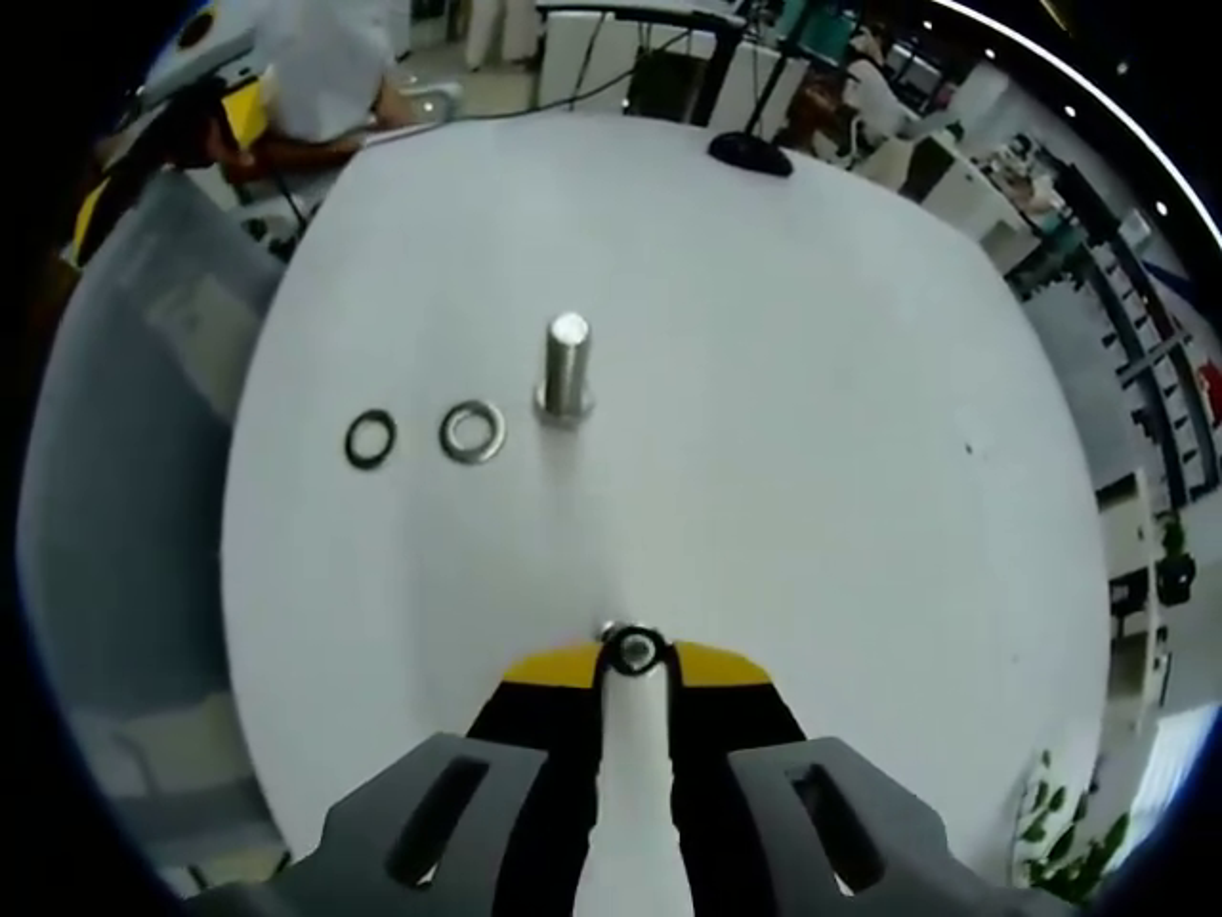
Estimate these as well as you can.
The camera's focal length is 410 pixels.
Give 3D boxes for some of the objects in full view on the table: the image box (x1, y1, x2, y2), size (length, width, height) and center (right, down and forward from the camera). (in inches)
1. silver metal bolt: [537, 313, 592, 426]; [1.1, 0.7, 2.6]; [-0.9, -1.5, 7.3] in

